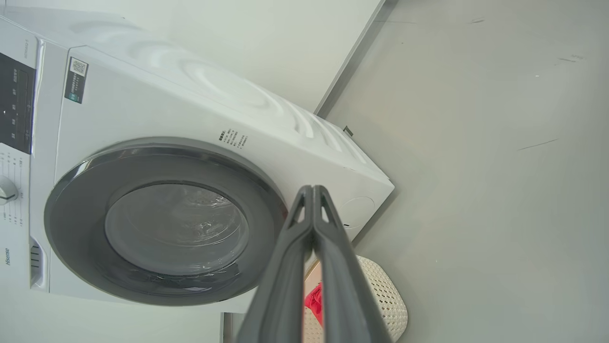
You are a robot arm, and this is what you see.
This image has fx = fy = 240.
Q1. How far would I have to move to get from the surface at x=208, y=281 to the surface at x=242, y=273 in a straight line? Roughly is fine. Tell me briefly.
A1. Somewhere around 8 cm.

Q2. How far is the surface at x=208, y=281 from where the picture was taken? Roughly is fine. Tell me briefly.
A2. About 52 cm.

Q3. What distance separates the surface at x=217, y=258 from the camera? Roughly is fine. Tell me briefly.
A3. Approximately 52 cm.

Q4. What depth would a depth sensor at the camera report for the surface at x=242, y=273? Roughly is fine. Answer in a sentence.
A4. That's 53 cm.

